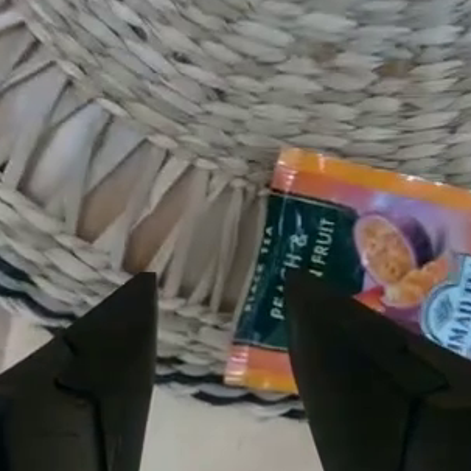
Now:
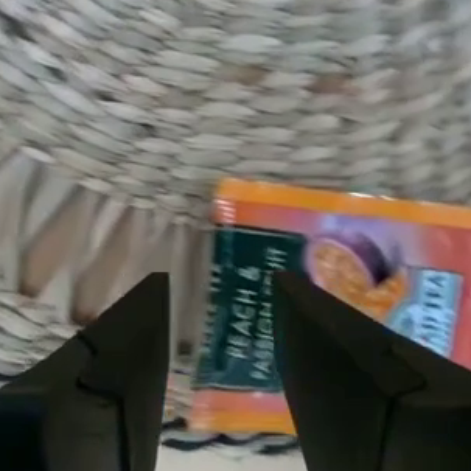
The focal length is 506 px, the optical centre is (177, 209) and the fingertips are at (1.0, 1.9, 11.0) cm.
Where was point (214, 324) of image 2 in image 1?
[259, 284]
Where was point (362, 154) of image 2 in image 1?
[420, 140]
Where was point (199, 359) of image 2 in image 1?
[241, 316]
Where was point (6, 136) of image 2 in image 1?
[85, 86]
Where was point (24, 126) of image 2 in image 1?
[102, 78]
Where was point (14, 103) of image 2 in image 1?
[96, 56]
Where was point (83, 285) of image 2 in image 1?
[138, 235]
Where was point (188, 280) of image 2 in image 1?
[238, 241]
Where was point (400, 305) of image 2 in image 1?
[440, 287]
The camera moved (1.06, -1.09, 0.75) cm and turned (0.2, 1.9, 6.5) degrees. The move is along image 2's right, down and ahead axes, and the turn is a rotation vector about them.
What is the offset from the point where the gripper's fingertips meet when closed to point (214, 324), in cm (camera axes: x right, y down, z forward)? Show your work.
Match in image 1: (259, 284)
Lens distortion: small
Corrected for the turn = (259, 284) rotated by (-0.2, -1.9, -6.5) degrees = (250, 277)
Shift in y = 277 − 324 = -47 px
Pixels from centre = 277 − 209 = 68 px
Depth = (focal length × move down − pixels from centre × move ahead) / shift = (506 × (-1.09) − 68 × 0.75) / (-47) = (-551.54 − 51) / (-47) = -602.54 / (-47) = 12.8 cm
Right of the camera = (x − centre x) × depth / focal length = (214 − 177) × 12.8 / 506 = 0.9 cm
Down from the camera = (y − centre y) × depth / focal length = (324 − 209) × 12.8 / 506 = 2.9 cm
Offset = (right, down, depth) − fingertips = (0.9, 2.9, 12.8) − (1.0, 1.9, 11.0) = (-0.1, 1.0, 1.8) cm
Would closing now pinch that exact spot? maybe
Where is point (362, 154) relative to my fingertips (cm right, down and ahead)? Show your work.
Match in image 1: (420, 140)
Lens distortion: small
Corrected for the turn = (420, 140) rotated by (-0.2, -1.9, -6.5) degrees = (391, 117)
Shift in y = 117 − 154 = -37 px
Pixels from centre = 117 − 209 = -92 px
Depth = (focal length × move down − pixels from centre × move ahead) / shift = (506 × (-1.09) − (-92) × 0.75) / (-37) = (-551.54 − (-69)) / (-37) = -482.54 / (-37) = 13.0 cm
Right of the camera = (x − centre x) × depth / focal length = (362 − 177) × 13.0 / 506 = 4.8 cm
Down from the camera = (y − centre y) × depth / focal length = (154 − 209) × 13.0 / 506 = -1.4 cm
Offset = (right, down, depth) − fingertips = (4.8, -1.4, 13.0) − (1.0, 1.9, 11.0) = (3.8, -3.3, 2.0) cm
Would closing now pinch that exact spot? no
